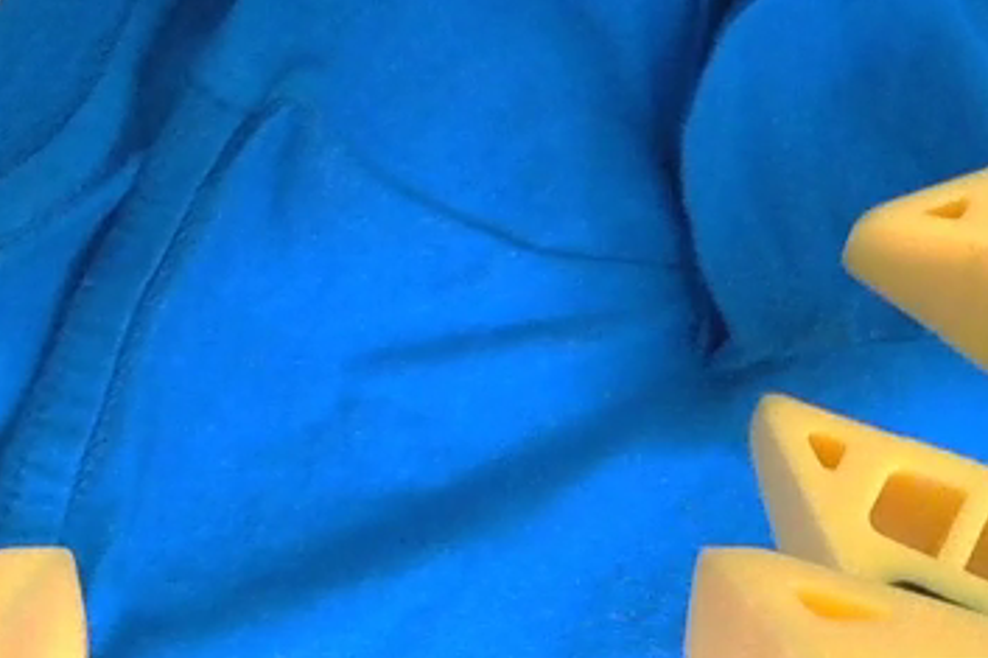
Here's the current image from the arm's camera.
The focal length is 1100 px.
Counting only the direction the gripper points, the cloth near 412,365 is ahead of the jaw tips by 7.9 cm.
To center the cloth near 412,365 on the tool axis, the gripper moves 0.5 cm to the right and 2.9 cm down.
